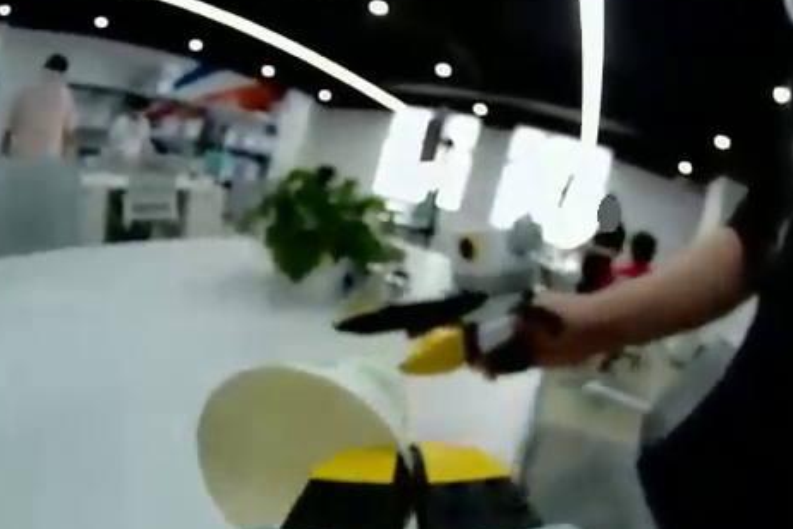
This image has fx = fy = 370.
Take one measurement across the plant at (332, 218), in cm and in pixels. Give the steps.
Physical size ≈ 29.5 cm
Endpoints: (265, 240), (383, 202)
Size in pixels = √((383 - 265)² + (240 - 202)²) = 124 px
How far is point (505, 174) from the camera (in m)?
5.175
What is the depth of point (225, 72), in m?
4.465
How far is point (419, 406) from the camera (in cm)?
55.9
